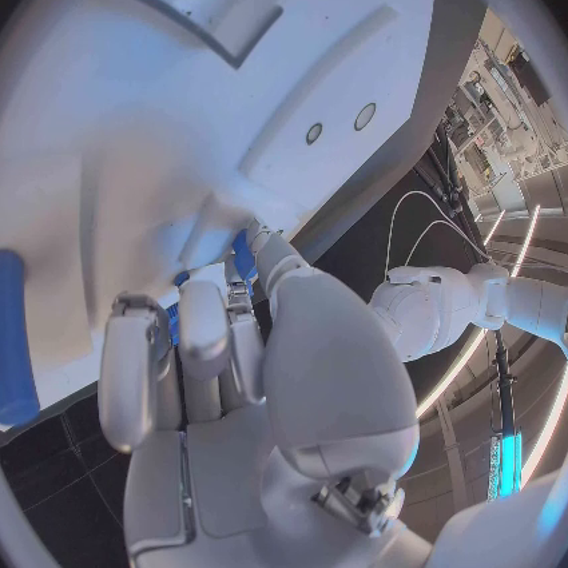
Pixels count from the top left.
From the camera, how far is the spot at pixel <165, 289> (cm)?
12.5 centimetres.

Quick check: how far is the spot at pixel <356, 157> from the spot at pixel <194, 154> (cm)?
16.1 centimetres.

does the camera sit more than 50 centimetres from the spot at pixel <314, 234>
No.

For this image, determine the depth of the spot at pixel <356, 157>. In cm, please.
16.2 centimetres.

